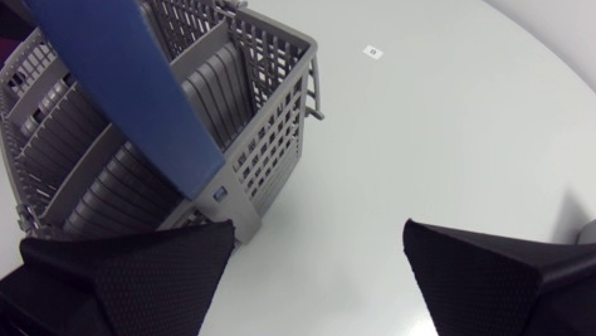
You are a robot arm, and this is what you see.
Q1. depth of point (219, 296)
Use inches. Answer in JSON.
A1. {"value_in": 7.4}

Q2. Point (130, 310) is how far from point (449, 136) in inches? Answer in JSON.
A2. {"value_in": 10.3}

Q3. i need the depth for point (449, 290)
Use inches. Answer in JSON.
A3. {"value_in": 3.0}

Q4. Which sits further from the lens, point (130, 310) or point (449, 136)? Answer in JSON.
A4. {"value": "point (449, 136)"}

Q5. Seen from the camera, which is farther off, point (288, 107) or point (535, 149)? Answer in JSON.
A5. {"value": "point (535, 149)"}

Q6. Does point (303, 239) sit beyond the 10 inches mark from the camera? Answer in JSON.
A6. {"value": false}

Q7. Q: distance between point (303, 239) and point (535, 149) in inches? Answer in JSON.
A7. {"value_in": 10.3}

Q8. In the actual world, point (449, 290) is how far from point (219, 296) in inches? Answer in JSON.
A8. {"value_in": 6.4}

